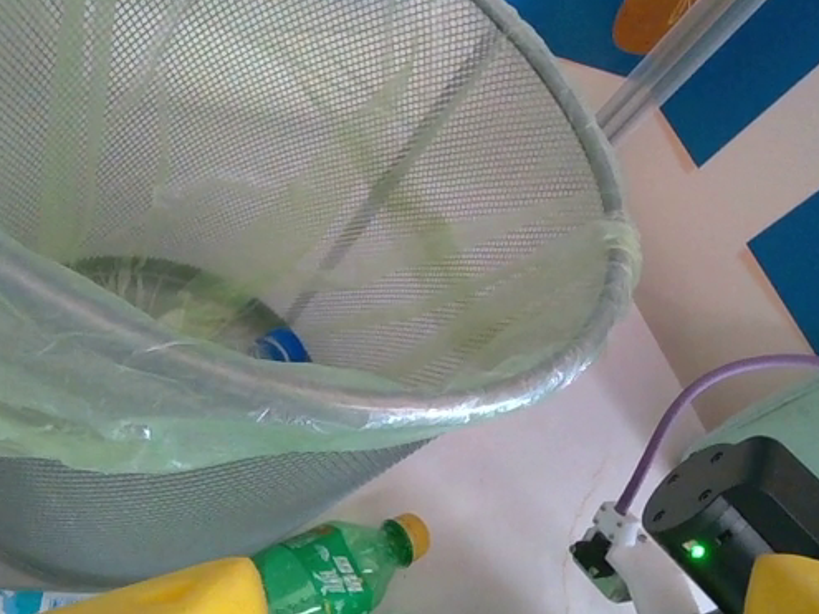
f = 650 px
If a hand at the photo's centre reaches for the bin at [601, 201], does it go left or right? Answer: right
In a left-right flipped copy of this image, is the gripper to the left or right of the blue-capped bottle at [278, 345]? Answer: left
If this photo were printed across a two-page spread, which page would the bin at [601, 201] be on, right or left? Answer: right
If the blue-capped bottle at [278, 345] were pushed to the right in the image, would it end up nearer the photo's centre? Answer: yes
